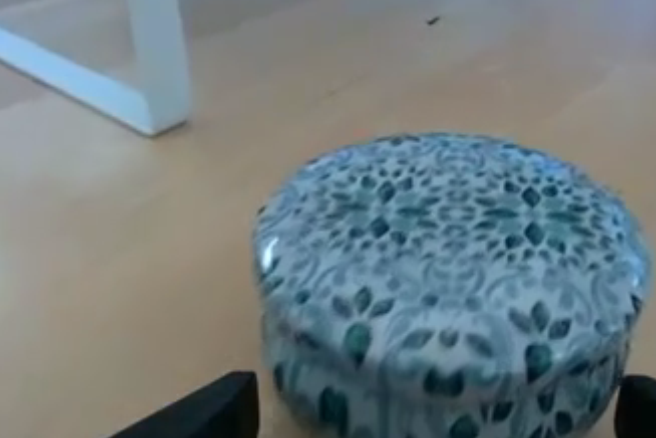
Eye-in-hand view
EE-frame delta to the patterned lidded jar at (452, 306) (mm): right by 0; up by 24; back by 17
